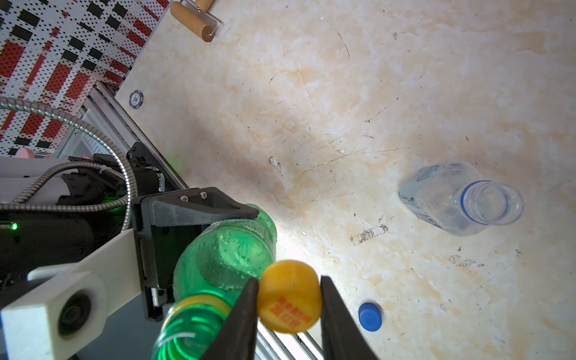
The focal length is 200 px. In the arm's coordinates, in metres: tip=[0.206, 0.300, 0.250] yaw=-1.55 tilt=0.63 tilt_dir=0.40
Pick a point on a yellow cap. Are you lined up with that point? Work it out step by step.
Yellow cap: at (289, 306)
Going straight down, the gripper lands at: (291, 292)
Offset right in the image ≈ 0.002 m
Offset up in the image ≈ 0.000 m
Image right, in the arm's axes = (cos(yaw), sin(yaw)) = (cos(-1.55), sin(-1.55)) = (0.021, -1.000)
Image up, in the arm's axes = (-sin(yaw), cos(yaw)) = (1.000, 0.021)
Move = offset right × image right + offset up × image up = 0.002 × (0.021, -1.000) + 0.000 × (1.000, 0.021) = (0.000, -0.002) m
Goal = tip + move = (0.206, 0.300) + (0.000, -0.002) = (0.206, 0.298) m
Distance to move = √(0.000² + (-0.002)²) = 0.002 m
Lined up (within 0.02 m)? 0.002 < 0.02, so yes
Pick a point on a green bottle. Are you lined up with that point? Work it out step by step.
Green bottle: at (231, 254)
Going straight down, the gripper lands at: (291, 292)
Offset right in the image ≈ -0.043 m
Offset up in the image ≈ 0.010 m
Image right, in the arm's axes = (cos(yaw), sin(yaw)) = (cos(-1.55), sin(-1.55)) = (0.021, -1.000)
Image up, in the arm's axes = (-sin(yaw), cos(yaw)) = (1.000, 0.021)
Move = offset right × image right + offset up × image up = -0.043 × (0.021, -1.000) + 0.010 × (1.000, 0.021) = (0.009, 0.043) m
Goal = tip + move = (0.206, 0.300) + (0.009, 0.043) = (0.215, 0.343) m
Distance to move = √(0.009² + 0.043²) = 0.044 m
Lined up (within 0.02 m)? 0.044 ≥ 0.02, so no
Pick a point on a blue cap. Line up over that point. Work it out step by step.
Blue cap: at (369, 311)
Going straight down, the gripper lands at: (291, 292)
Offset right in the image ≈ 0.055 m
Offset up in the image ≈ -0.107 m
Image right, in the arm's axes = (cos(yaw), sin(yaw)) = (cos(-1.55), sin(-1.55)) = (0.021, -1.000)
Image up, in the arm's axes = (-sin(yaw), cos(yaw)) = (1.000, 0.021)
Move = offset right × image right + offset up × image up = 0.055 × (0.021, -1.000) + (-0.107) × (1.000, 0.021) = (-0.106, -0.057) m
Goal = tip + move = (0.206, 0.300) + (-0.106, -0.057) = (0.100, 0.243) m
Distance to move = √((-0.106)² + (-0.057)²) = 0.120 m
Lined up already (within 0.02 m)? 0.120 ≥ 0.02, so no
